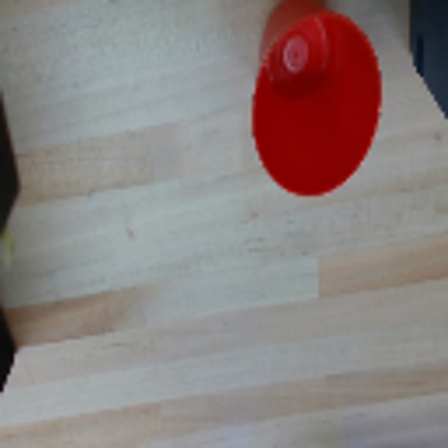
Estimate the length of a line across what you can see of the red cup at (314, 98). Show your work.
Actual size ≈ 8.7 cm
Edge pixels: (253, 98), (379, 98)
Apparent size = 379 - 253 = 126 px
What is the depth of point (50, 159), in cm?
35.1
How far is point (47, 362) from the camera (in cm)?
42.1
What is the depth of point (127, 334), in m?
0.411
